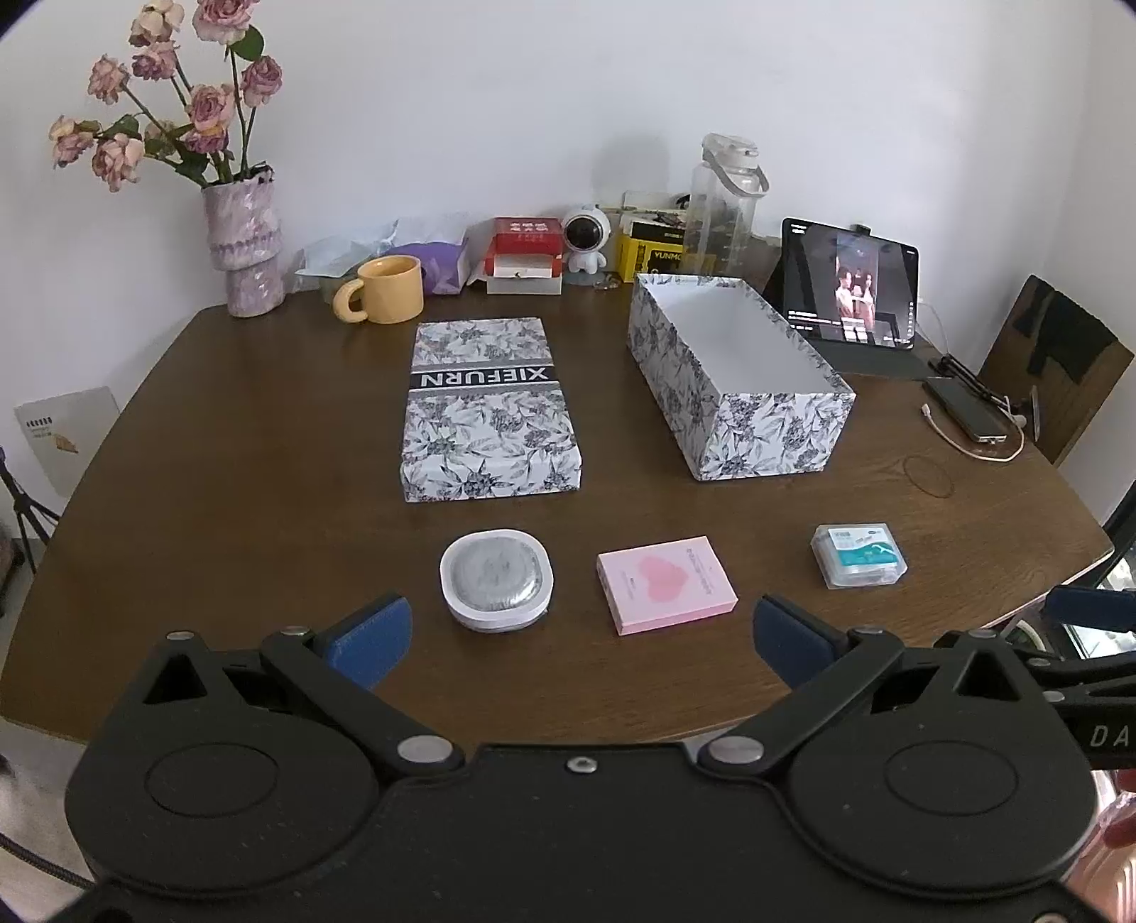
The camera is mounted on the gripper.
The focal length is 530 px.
In which direction, right or left, would the tablet travel across the frame if it were taken away from the middle? right
Trimming a strip off just one side edge, which side, left or right, would you crop to cut out the floral lid but keep the tablet? left
If they were exactly equal in size, which would fill more of the frame: the floral lid or the tablet? the floral lid
Assuming identical actual sizes, which would cover more pixels: the floral lid or the tablet? the floral lid
